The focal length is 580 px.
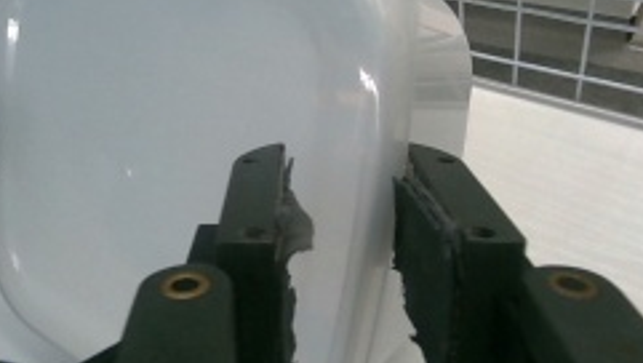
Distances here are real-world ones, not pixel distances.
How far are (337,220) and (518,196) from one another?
123mm

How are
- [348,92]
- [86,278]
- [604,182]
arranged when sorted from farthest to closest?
[604,182] > [86,278] > [348,92]

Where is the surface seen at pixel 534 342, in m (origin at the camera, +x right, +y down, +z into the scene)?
(0.023, 0.018, 0.065)

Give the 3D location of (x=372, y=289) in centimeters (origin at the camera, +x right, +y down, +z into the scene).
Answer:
(0.9, 2.0, 10.7)

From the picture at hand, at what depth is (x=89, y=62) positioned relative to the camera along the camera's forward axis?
0.511 feet

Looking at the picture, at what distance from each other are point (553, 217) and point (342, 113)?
0.125m

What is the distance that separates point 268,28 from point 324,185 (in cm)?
3.5

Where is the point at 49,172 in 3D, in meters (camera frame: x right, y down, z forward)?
(-0.079, -0.003, 0.164)

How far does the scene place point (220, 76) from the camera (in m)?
0.131

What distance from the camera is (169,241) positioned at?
15.8cm

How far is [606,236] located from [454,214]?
134 mm

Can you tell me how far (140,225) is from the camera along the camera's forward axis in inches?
6.31

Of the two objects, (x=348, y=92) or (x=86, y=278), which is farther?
(x=86, y=278)

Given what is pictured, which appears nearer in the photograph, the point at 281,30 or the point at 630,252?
the point at 281,30

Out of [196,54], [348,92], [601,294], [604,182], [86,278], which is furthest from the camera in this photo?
[604,182]

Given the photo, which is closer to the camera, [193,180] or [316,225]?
[316,225]

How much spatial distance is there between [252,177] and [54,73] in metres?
0.098

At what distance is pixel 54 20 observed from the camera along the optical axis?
0.515 feet

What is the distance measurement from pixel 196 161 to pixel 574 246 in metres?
0.124

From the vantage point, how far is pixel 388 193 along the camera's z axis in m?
0.101

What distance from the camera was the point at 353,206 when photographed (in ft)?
0.333

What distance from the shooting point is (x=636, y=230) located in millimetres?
191

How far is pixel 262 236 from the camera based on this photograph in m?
0.075
